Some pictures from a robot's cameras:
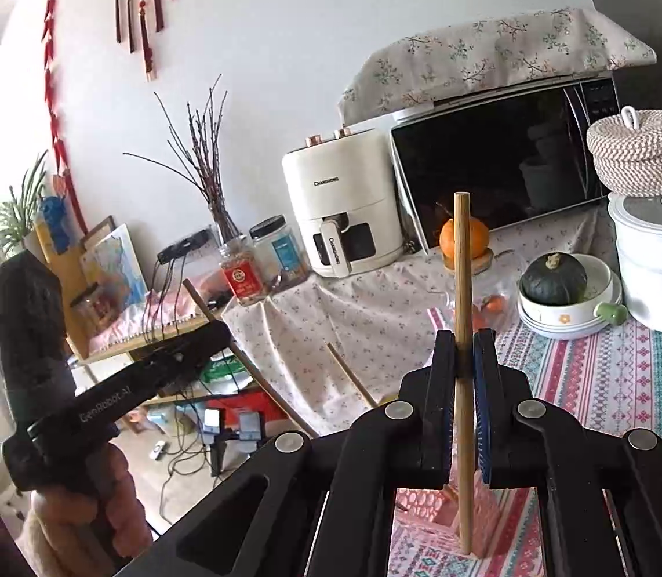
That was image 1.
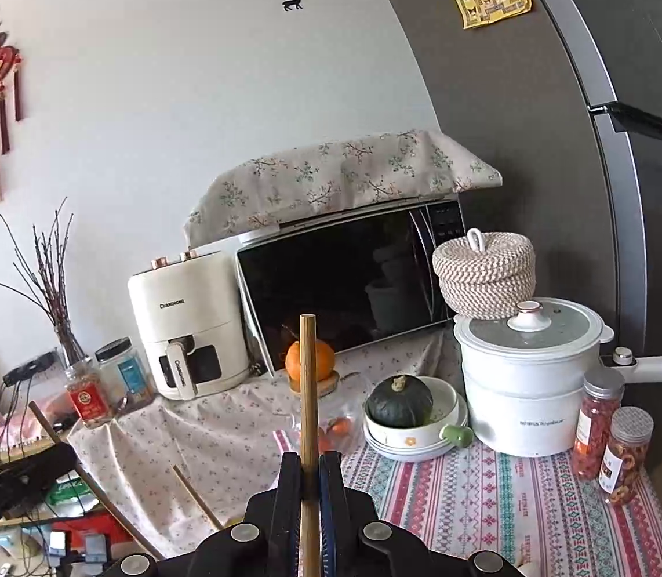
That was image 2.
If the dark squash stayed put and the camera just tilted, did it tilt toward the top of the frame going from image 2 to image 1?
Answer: no
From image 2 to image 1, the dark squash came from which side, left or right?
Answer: left
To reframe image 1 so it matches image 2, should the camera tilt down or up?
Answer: up
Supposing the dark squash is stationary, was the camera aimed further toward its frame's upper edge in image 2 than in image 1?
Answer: yes
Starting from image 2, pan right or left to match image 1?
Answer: left
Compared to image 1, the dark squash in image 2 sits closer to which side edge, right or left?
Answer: left
